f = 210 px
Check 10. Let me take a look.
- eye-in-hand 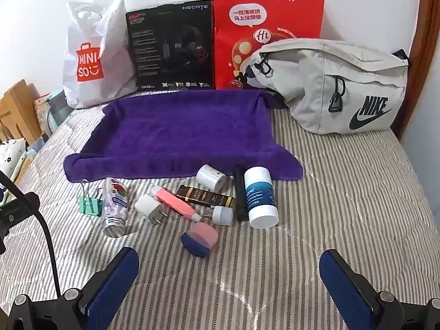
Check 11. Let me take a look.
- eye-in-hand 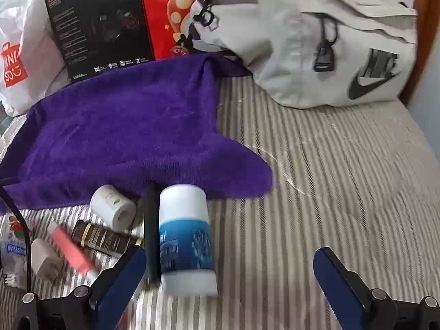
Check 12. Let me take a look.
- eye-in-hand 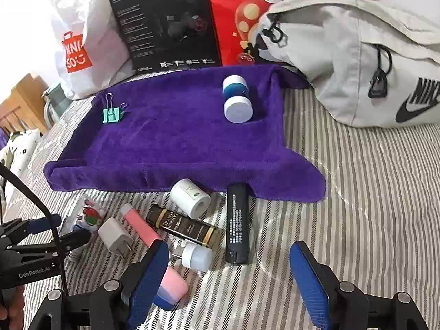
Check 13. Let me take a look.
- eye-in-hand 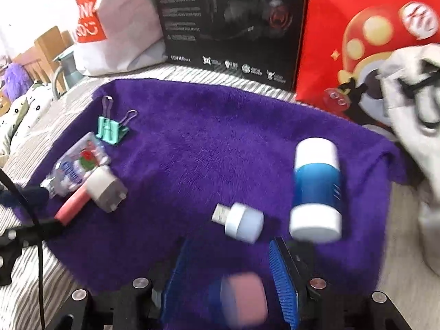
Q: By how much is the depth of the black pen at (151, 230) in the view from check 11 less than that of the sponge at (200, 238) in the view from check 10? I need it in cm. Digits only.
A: 9.0
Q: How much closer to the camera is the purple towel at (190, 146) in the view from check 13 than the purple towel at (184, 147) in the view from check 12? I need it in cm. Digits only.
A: 6.2
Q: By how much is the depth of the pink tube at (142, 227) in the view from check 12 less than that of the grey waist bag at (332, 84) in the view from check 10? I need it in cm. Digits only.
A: 9.5
